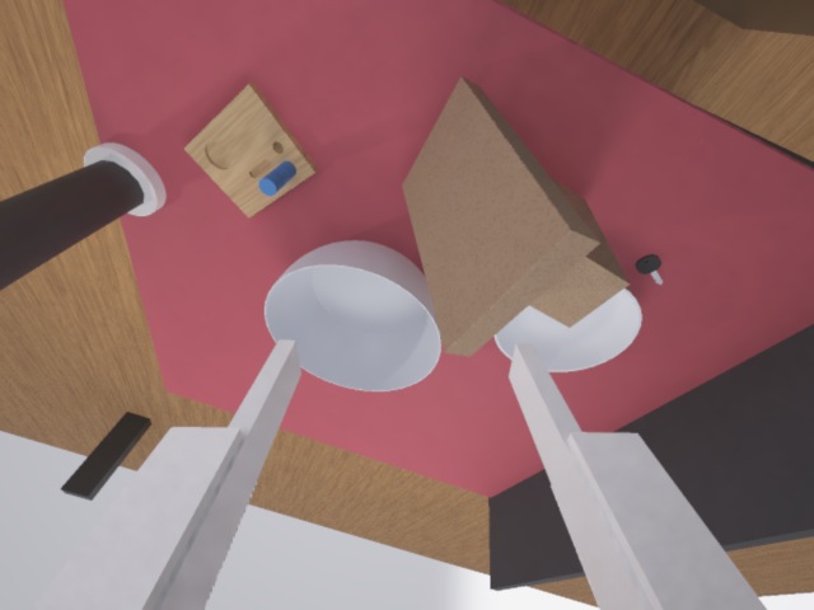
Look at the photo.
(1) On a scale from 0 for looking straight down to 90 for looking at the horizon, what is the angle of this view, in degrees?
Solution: 43
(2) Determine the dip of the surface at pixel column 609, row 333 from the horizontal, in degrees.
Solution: 45
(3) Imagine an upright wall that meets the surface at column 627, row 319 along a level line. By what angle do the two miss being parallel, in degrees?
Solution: 35
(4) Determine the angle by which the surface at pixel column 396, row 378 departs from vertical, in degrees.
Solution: 4
